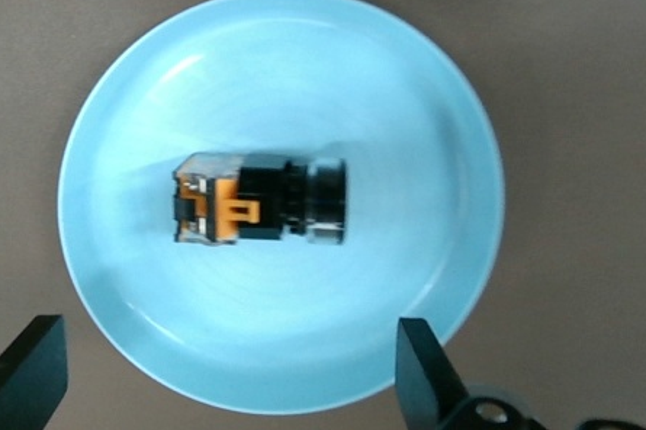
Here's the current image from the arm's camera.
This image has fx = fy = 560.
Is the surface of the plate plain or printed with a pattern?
Plain
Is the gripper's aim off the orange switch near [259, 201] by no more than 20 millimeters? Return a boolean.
false
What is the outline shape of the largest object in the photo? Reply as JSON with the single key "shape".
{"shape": "round"}
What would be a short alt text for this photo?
Black and orange component on a blue plate
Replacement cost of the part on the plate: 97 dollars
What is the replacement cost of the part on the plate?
97 dollars
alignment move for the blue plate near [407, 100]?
In the plane at right angles to the fingers, the tool must move to align with the blue plate near [407, 100] by 70 millimeters right and 70 millimeters up.
